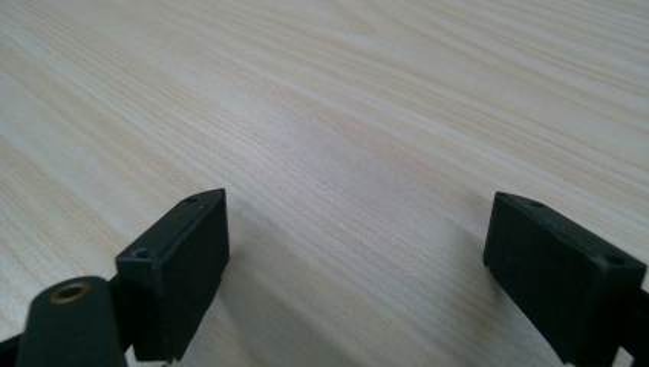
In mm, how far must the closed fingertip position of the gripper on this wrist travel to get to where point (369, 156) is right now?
21

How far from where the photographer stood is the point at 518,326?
95mm

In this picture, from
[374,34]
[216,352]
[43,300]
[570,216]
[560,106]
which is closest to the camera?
[43,300]

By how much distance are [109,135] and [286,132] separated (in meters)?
0.069

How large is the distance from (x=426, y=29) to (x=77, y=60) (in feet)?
0.528

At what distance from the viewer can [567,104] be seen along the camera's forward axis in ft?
0.444

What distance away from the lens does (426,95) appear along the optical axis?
0.451 ft

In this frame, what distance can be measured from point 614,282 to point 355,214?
6.8 centimetres

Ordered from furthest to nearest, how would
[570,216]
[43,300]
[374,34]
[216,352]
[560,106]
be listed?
1. [374,34]
2. [560,106]
3. [570,216]
4. [216,352]
5. [43,300]

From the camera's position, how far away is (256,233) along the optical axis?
109mm

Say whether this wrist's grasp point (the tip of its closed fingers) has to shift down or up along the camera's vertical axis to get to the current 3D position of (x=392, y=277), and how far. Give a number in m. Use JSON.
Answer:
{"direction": "down", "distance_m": 0.022}

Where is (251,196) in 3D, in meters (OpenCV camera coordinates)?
(-0.025, 0.005, 0.115)

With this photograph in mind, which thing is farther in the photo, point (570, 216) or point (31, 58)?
point (31, 58)

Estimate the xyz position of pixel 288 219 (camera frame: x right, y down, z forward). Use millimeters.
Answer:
(-12, 12, 111)

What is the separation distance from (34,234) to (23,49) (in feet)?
0.327

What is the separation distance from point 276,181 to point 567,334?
89 millimetres

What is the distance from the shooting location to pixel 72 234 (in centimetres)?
10.8

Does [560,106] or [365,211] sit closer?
[365,211]

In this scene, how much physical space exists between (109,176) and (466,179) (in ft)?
0.420

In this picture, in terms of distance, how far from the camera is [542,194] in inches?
4.55

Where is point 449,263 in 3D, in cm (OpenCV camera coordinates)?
(3.9, 2.5, 10.4)

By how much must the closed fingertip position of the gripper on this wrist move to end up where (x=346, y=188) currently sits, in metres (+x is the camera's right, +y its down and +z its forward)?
(-0.001, -0.005, 0.004)

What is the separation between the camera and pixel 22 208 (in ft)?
0.369

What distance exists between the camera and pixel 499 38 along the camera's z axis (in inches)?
6.07

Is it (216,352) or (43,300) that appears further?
(216,352)

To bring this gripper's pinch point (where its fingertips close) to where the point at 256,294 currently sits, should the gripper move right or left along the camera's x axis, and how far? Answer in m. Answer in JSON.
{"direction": "left", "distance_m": 0.029}

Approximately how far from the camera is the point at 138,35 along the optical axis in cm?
15.6
